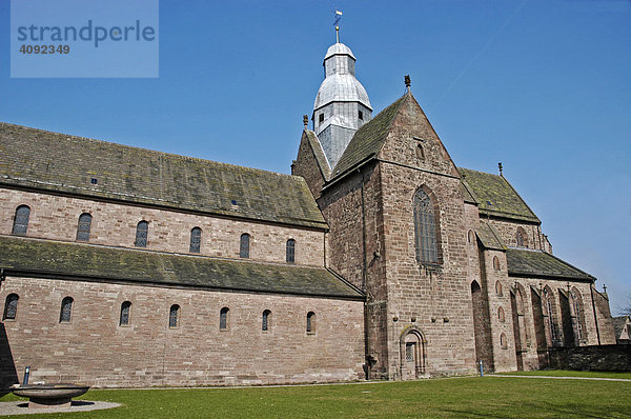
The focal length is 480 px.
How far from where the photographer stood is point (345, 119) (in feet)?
123

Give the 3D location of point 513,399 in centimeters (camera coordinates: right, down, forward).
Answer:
(631, 604, 1515)

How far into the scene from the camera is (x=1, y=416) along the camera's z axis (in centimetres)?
1189

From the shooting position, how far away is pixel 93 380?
65.3 feet

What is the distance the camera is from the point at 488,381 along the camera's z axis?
22344mm

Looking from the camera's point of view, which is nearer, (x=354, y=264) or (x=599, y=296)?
(x=354, y=264)

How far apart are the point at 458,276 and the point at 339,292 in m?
7.39

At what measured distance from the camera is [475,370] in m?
27.3

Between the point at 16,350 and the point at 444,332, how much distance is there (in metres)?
20.7

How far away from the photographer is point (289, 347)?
80.9 ft

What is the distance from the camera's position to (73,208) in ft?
80.6

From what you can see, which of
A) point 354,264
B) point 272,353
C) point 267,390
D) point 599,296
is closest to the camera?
point 267,390

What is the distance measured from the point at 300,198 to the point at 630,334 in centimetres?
4210

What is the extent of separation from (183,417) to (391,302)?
15669mm

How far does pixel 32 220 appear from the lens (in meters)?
23.6

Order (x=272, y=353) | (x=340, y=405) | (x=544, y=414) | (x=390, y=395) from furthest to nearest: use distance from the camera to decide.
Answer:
(x=272, y=353) > (x=390, y=395) > (x=340, y=405) > (x=544, y=414)

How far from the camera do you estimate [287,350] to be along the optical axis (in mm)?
24578

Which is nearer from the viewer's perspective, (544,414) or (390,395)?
(544,414)

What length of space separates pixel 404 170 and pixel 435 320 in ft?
29.1

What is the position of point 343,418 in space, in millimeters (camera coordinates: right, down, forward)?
(674, 5049, 11516)

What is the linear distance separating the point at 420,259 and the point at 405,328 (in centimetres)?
429

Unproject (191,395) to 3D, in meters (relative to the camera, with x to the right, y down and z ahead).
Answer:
(-4.52, 6.79, 17.41)

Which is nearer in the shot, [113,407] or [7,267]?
[113,407]
